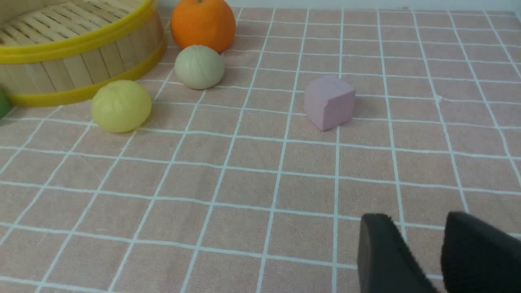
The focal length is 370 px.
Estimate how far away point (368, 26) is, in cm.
48.9
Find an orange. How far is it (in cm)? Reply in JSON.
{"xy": [202, 25], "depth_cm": 42.3}
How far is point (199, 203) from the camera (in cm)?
29.9
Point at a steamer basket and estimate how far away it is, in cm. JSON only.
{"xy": [81, 61], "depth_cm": 37.5}
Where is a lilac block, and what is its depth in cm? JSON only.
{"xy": [330, 101], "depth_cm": 32.6}
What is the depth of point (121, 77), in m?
0.41
